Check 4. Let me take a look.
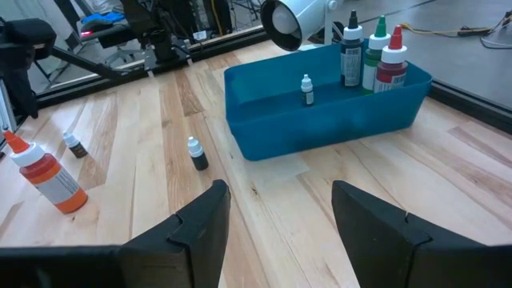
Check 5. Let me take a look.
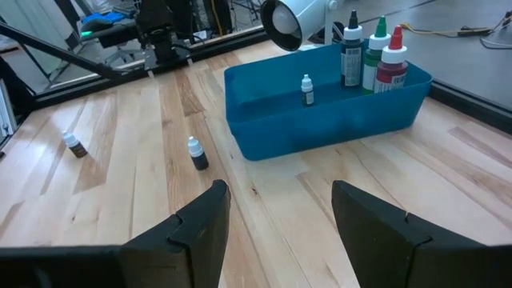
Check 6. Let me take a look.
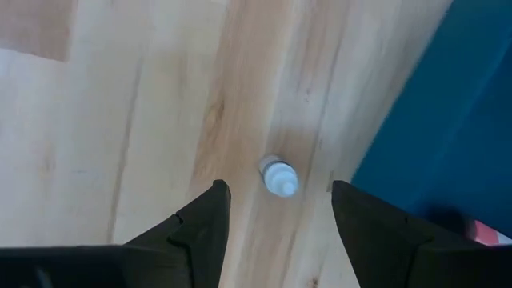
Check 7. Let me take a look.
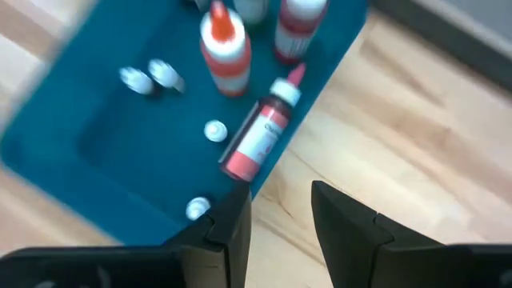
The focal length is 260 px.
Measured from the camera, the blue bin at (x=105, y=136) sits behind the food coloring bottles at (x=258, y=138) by 3.6cm.
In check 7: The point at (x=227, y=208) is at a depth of 7.9cm.
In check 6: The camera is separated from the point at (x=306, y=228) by 18.4cm.
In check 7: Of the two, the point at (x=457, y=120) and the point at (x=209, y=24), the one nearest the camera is the point at (x=209, y=24).
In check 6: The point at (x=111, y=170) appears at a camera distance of 16.7cm.
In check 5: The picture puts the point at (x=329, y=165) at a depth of 31.8cm.
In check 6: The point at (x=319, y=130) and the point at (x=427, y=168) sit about 7.2cm from each other.
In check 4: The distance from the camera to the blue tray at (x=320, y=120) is 31.3cm.
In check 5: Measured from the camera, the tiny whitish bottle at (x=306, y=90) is 41.5cm away.
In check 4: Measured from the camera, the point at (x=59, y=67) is 362.8cm away.
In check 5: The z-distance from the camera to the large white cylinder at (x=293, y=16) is 49.0cm.
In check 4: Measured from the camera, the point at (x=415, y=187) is 27.2cm away.
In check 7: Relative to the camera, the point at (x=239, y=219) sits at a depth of 7.3cm.
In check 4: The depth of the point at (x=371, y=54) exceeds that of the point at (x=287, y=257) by 12.3cm.
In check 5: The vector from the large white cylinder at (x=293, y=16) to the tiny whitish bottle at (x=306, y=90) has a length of 17.4cm.
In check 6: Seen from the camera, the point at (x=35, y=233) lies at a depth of 16.7cm.
